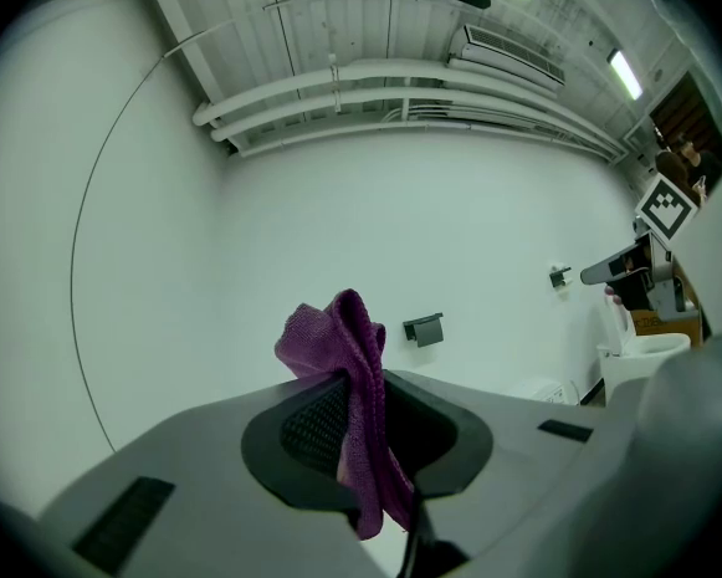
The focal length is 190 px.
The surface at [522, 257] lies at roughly 1.034 m from the camera.
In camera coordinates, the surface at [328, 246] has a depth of 1.031 m.
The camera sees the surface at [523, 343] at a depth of 0.932 m.
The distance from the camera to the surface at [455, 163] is 1.177 m.
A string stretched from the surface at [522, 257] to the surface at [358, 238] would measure 1.118 m.
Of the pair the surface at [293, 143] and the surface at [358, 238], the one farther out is the surface at [293, 143].
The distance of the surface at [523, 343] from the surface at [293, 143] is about 2.175 m.
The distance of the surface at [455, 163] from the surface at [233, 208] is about 1.671 m.
